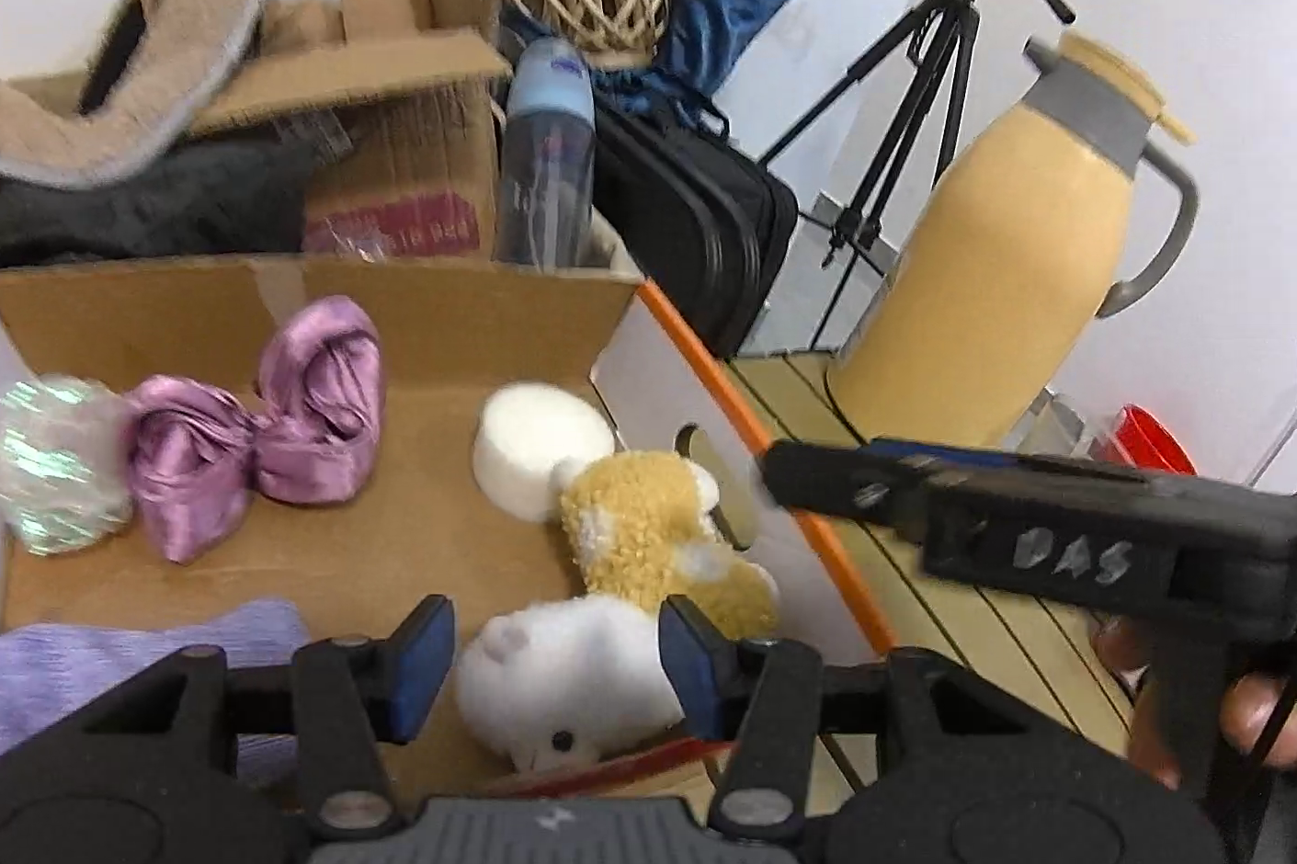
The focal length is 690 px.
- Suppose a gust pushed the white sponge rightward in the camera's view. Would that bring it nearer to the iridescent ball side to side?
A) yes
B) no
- B)
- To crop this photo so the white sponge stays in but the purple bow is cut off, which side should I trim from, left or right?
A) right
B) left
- B)
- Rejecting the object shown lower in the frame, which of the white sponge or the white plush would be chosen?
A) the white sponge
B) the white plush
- A)
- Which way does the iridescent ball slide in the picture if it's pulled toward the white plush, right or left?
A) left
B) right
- B)
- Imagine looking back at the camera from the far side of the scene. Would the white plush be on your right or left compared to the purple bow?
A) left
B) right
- A)
